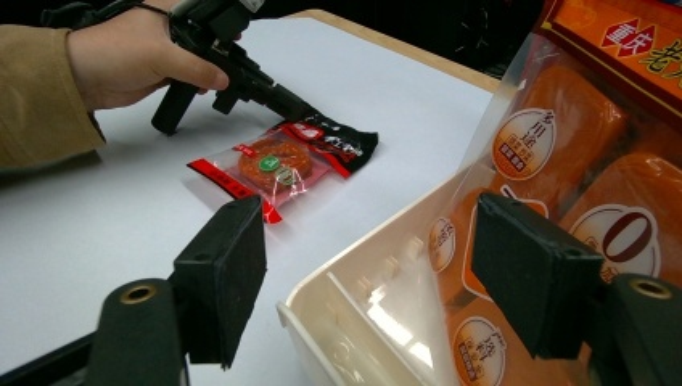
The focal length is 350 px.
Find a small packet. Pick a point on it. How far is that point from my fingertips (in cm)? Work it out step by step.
Where the fingertips would meet: pixel (368, 213), depth ≈ 11.2 cm
Small packet: pixel (274, 164), depth ≈ 30.8 cm
Ahead = object depth − fingertip depth = 30.8 − 11.2 = 19.6 cm
Right of the fingertips ≈ -6.7 cm
Down from the fingertips ≈ -3.1 cm
Straight-line distance = √(ahead² + right² + down²) = √(19.6² + (-6.7)² + (-3.1)²) = 20.9 cm
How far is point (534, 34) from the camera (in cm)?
18.4
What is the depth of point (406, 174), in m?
0.323
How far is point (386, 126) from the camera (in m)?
0.376
